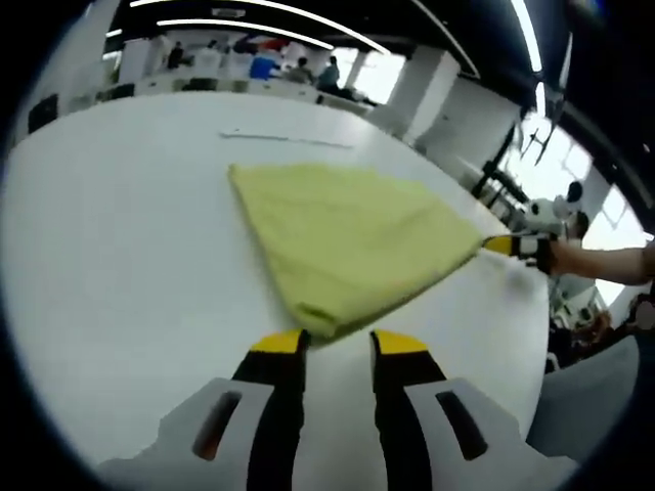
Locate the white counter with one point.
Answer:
(123, 265)

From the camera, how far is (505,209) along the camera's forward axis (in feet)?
5.358

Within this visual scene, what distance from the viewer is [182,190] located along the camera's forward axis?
17.2 cm

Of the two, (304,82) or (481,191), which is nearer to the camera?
(481,191)

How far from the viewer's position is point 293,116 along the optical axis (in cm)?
53.9

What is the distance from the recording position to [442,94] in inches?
126.15

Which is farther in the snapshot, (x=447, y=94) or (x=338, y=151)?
(x=447, y=94)

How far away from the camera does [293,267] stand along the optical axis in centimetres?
14.5

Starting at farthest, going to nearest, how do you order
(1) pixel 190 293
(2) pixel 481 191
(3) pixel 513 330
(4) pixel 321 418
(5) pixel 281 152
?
(2) pixel 481 191 → (5) pixel 281 152 → (3) pixel 513 330 → (1) pixel 190 293 → (4) pixel 321 418

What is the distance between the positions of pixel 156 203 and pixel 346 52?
6.512 metres

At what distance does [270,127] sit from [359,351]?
1.418 ft

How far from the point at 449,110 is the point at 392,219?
16.086 feet

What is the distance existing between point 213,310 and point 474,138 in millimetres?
4775

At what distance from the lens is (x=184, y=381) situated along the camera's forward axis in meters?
0.073

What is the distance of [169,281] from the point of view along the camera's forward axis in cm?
10.9

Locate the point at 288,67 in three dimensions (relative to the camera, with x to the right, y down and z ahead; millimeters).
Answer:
(-1118, -3995, 3759)

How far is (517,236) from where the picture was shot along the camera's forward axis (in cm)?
26.5

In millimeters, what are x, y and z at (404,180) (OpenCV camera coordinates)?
(137, -119, 412)
